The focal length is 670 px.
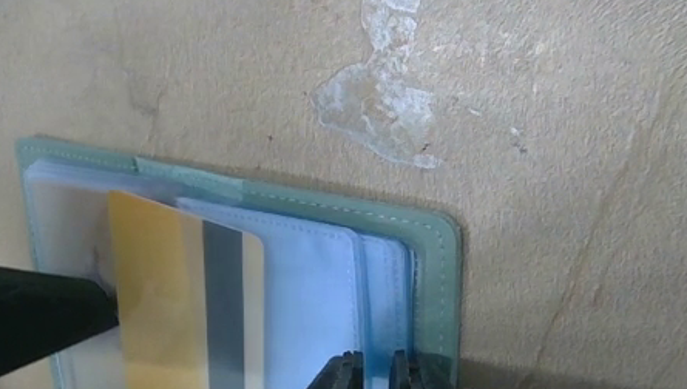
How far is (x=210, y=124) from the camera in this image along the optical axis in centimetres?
17.6

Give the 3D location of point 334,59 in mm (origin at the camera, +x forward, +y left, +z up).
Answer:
(148, 2, 29)

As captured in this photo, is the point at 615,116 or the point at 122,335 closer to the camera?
the point at 615,116

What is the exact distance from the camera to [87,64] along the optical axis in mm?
200

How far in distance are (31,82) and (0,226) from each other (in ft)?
0.218

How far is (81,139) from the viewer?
0.695 ft

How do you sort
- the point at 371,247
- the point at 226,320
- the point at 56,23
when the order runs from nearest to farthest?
the point at 371,247 → the point at 226,320 → the point at 56,23

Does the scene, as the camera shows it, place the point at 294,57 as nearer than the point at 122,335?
Yes

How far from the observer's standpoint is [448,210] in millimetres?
140

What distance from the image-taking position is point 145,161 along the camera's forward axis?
0.640 ft

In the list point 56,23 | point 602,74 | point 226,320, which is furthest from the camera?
point 56,23

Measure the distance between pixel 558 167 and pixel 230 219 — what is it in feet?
0.284

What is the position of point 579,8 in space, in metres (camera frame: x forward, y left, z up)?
(0.114, -0.041, 0.032)

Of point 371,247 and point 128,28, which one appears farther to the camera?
point 128,28

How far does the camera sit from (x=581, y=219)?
12.3 cm

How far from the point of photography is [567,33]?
11.7cm

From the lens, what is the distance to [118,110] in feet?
0.648

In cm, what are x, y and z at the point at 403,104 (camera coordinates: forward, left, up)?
(14.0, -1.3, 1.9)

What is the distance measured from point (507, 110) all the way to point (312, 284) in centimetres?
6.6

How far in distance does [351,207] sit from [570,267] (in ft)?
0.169

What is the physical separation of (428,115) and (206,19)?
0.065 metres

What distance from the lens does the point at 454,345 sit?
146 mm

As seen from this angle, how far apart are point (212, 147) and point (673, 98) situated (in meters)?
0.113
